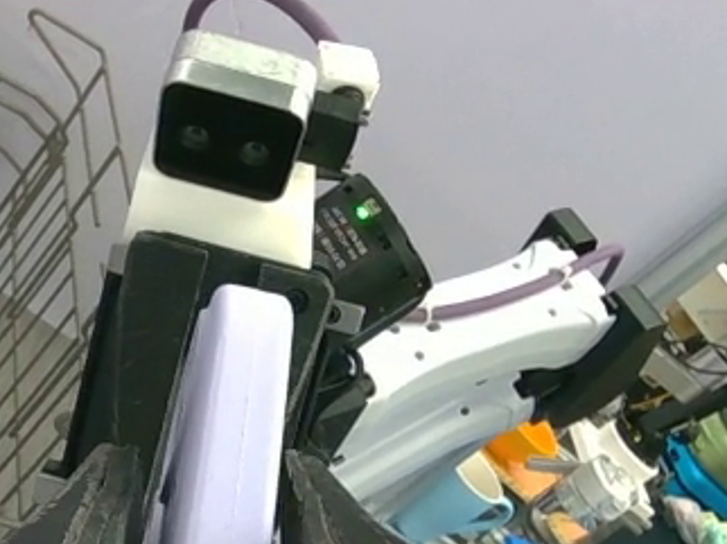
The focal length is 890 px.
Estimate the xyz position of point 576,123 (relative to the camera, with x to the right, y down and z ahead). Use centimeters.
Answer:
(17.6, -12.4, 79.8)

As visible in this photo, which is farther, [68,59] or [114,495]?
[68,59]

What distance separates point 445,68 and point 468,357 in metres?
0.358

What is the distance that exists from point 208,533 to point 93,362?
0.558ft

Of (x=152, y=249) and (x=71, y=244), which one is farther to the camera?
(x=71, y=244)

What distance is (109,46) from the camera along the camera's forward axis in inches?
28.64

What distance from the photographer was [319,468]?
12.8 cm

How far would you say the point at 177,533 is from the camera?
10.9 cm

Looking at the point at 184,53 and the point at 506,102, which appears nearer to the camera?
the point at 184,53

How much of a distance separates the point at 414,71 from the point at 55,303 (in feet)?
1.258

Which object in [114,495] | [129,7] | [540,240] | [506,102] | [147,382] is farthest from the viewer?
[506,102]

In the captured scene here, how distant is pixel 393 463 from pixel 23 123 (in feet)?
1.437

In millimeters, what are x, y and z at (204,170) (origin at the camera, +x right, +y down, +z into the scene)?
(-48, -31, 267)

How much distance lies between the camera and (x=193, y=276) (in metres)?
0.250

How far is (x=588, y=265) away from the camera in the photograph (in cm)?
53.2

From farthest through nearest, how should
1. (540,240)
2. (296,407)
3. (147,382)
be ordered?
1. (540,240)
2. (296,407)
3. (147,382)

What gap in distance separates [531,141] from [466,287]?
1.124ft

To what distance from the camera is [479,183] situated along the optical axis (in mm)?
817

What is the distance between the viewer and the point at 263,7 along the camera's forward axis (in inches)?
28.23

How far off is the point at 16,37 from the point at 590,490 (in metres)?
0.764

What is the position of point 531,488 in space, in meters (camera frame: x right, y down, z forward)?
(0.192, 0.252, 1.046)

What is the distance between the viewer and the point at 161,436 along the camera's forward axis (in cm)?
22.8

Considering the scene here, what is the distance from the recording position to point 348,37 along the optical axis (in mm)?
748
